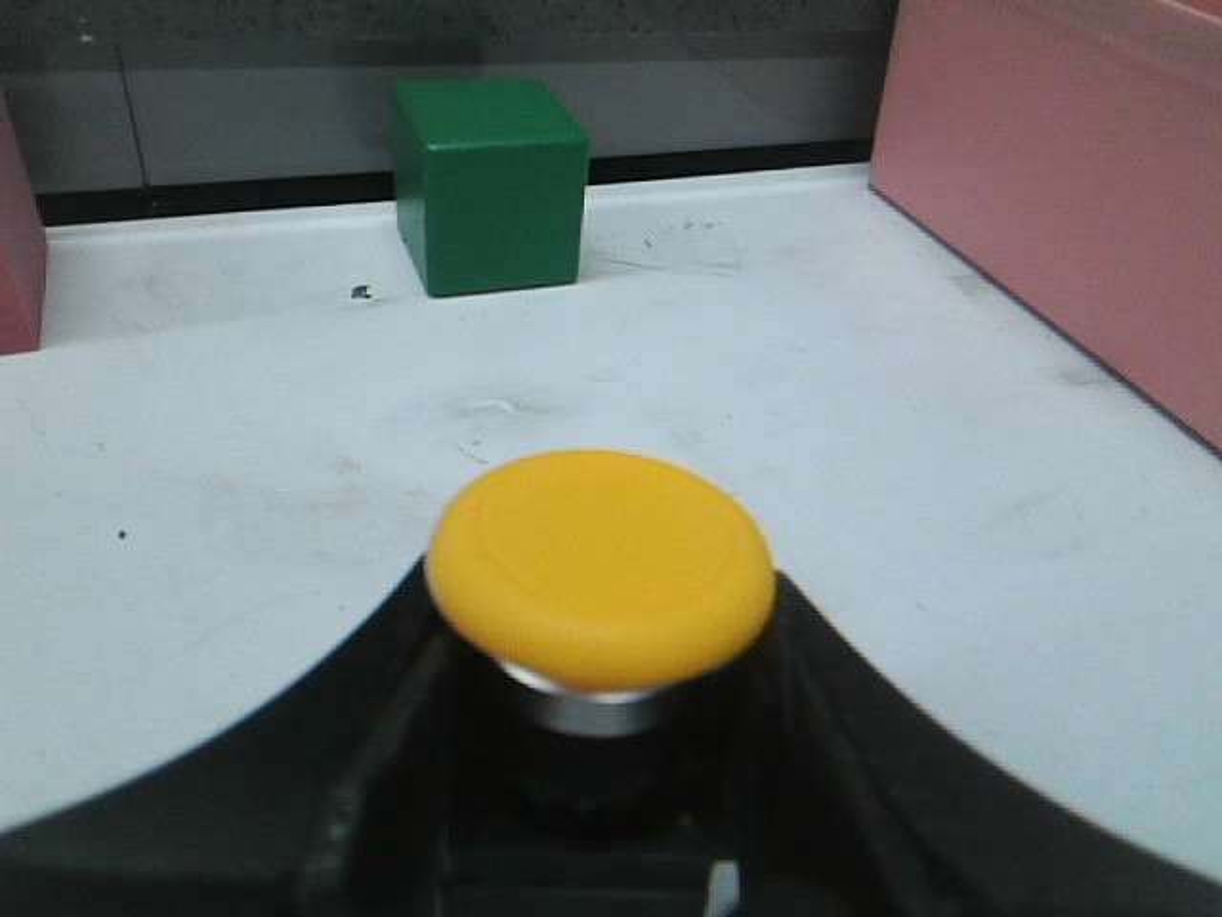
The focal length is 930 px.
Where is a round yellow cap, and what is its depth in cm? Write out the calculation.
Location: (598, 564)
Edges: (426, 571), (774, 571)
Size in pixels = 774 - 426 = 348 px
Real size ≈ 3.9 cm
Depth = focal length · real size / size in pixels = 930 · 3.9 / 348 = 10.4 cm
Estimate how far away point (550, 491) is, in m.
0.112
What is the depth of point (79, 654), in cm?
17.6
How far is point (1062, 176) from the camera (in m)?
0.284
